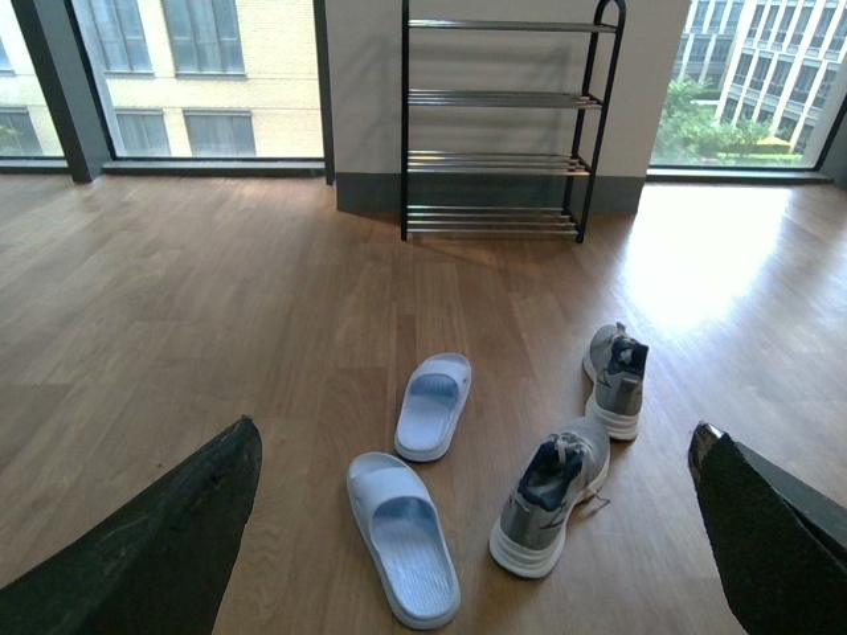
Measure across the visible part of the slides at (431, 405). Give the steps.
True size ≈ 9.3 cm
Opposite edges: (403, 395), (459, 416)
Size in the image = √((459 − 403)² + (416 − 395)²) = 60 px
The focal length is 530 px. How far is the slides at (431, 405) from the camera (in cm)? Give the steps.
Distance = focal length × true size / size in the image = 530 × 9.3 / 60 = 82.2 cm
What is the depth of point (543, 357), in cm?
96.3
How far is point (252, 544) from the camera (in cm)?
64.6
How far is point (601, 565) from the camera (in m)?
0.633
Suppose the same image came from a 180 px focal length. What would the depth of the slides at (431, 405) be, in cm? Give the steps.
Distance = focal length × true size / size in the image = 180 × 9.3 / 60 = 27.9 cm
